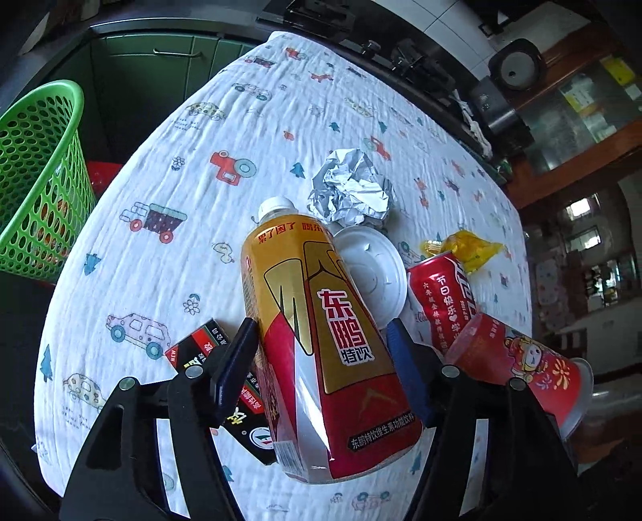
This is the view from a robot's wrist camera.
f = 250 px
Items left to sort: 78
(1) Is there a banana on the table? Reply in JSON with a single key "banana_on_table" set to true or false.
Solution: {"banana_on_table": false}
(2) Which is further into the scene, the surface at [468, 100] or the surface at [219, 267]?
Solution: The surface at [468, 100].
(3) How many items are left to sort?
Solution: There are 78 items left to sort.
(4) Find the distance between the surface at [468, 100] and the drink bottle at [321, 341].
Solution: ~43.2 inches.
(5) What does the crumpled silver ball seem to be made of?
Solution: Aluminium foil
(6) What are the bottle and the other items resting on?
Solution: They are on a table covered with a white cloth printed with little vehicles and trees.
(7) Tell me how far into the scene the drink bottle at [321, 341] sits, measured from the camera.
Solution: ~3.8 inches.
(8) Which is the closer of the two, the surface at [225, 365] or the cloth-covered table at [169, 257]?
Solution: The surface at [225, 365].
